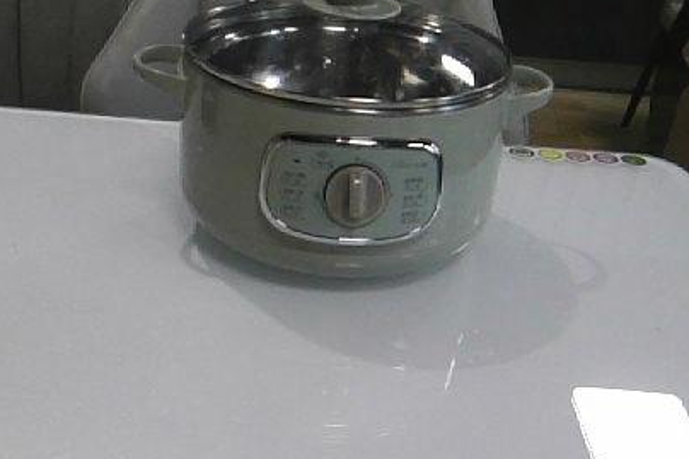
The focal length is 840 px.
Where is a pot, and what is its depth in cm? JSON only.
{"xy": [350, 111], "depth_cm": 52.0}
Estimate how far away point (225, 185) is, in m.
0.58
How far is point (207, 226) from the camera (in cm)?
61.3
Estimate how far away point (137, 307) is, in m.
0.57
